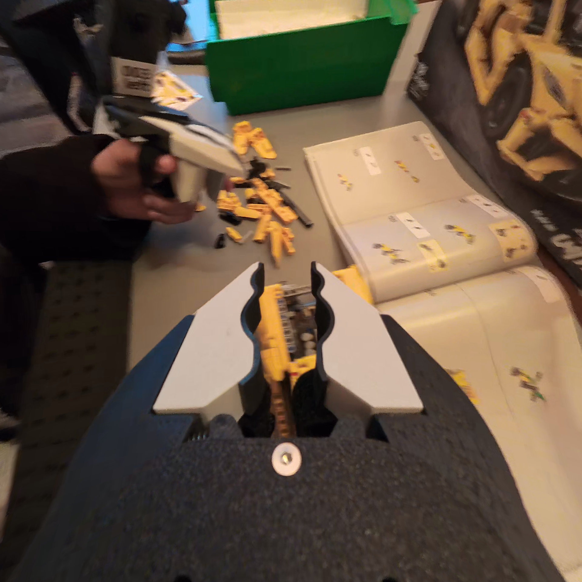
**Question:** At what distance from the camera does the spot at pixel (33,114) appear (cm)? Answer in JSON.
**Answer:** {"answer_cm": 158.4}

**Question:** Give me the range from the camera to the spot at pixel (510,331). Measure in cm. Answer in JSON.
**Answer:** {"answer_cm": 24.7}

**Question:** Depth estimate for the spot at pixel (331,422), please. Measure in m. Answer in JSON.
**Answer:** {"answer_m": 0.198}

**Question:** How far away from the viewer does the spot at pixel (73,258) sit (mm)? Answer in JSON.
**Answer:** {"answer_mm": 306}

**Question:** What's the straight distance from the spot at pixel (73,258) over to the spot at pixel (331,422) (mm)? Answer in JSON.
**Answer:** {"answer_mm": 355}

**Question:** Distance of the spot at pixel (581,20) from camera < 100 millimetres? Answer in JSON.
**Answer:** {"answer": false}

